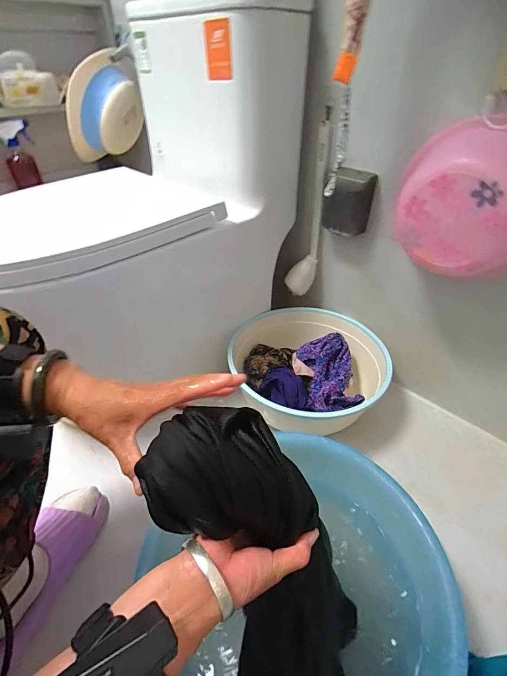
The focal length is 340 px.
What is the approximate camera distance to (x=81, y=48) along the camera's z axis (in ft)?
3.35

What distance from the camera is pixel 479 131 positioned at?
0.49m

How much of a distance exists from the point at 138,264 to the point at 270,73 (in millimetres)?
466

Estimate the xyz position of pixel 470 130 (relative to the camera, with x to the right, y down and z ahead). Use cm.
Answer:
(32.0, -30.5, 50.3)

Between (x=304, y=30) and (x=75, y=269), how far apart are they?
0.56m

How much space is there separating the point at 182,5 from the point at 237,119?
0.22m

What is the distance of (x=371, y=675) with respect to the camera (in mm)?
418

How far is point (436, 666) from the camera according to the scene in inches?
14.93

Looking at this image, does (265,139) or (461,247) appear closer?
(461,247)

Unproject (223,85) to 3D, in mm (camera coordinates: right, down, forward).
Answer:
(-63, -532, 719)

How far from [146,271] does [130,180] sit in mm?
388

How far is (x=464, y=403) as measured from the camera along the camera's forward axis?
2.592 ft

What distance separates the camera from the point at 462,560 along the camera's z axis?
0.59 metres

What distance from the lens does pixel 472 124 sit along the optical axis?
504 mm

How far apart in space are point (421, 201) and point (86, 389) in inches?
20.91

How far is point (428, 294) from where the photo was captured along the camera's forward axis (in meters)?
0.76

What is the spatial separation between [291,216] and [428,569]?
28.92 inches

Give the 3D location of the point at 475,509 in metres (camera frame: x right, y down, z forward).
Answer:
(0.421, 0.325, 0.646)

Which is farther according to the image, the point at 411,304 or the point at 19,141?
the point at 19,141

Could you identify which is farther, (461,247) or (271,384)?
(271,384)

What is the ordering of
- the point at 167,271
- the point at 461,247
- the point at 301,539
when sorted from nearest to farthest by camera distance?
the point at 301,539
the point at 461,247
the point at 167,271

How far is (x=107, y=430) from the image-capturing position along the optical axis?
1.010 feet

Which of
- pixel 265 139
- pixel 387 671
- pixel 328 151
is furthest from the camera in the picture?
pixel 265 139
